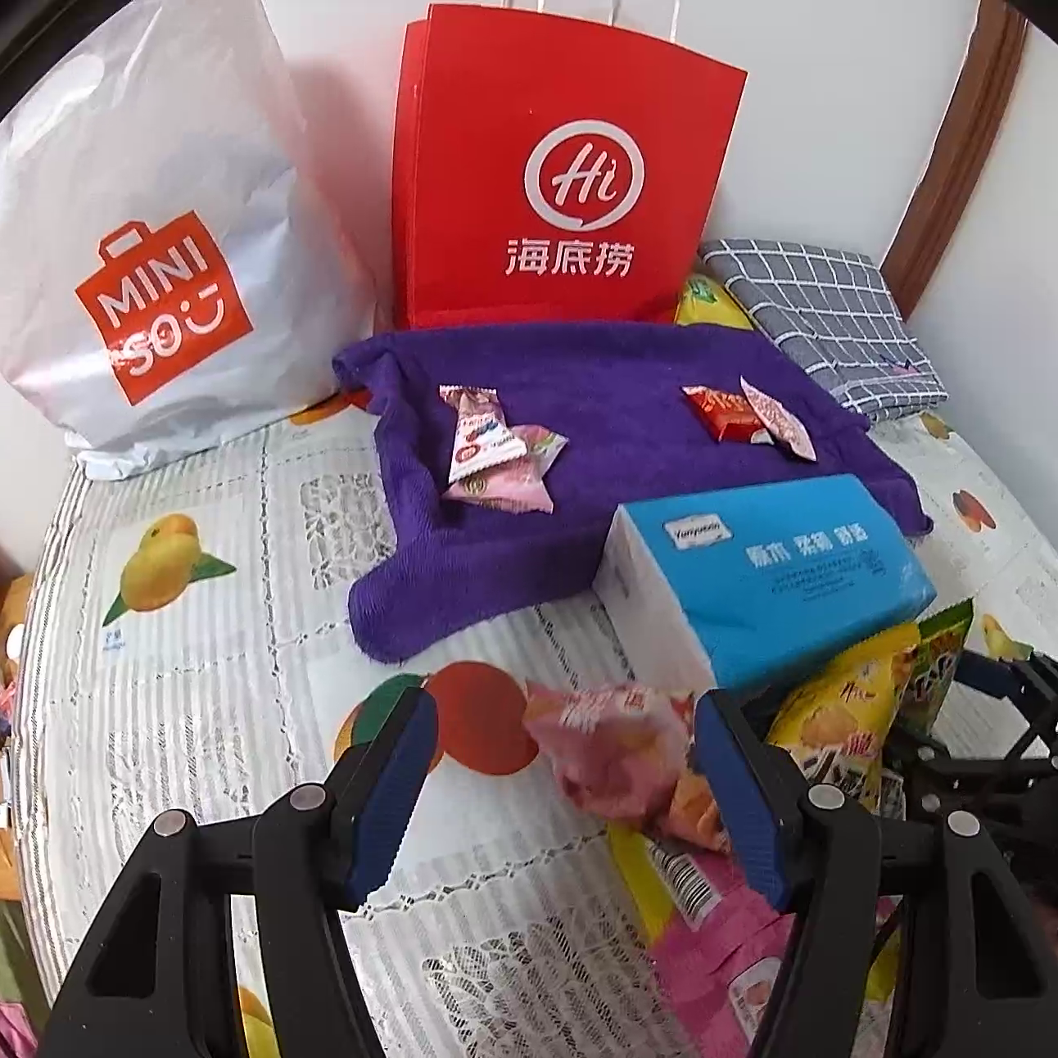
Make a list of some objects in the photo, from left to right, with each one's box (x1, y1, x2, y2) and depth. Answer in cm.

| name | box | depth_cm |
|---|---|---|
| purple towel | [334, 323, 932, 662] | 35.1 |
| small pink snack packet | [439, 385, 528, 486] | 24.3 |
| small pink snack packet | [443, 425, 568, 513] | 24.5 |
| blue tissue pack | [594, 475, 936, 692] | 18.1 |
| small pink snack packet | [649, 841, 780, 996] | 11.3 |
| yellow snack bag | [675, 274, 753, 330] | 40.3 |
| small red snack packet | [681, 386, 773, 444] | 31.6 |
| gray checkered cloth | [699, 239, 948, 420] | 46.1 |
| small pink snack packet | [740, 378, 816, 463] | 31.6 |

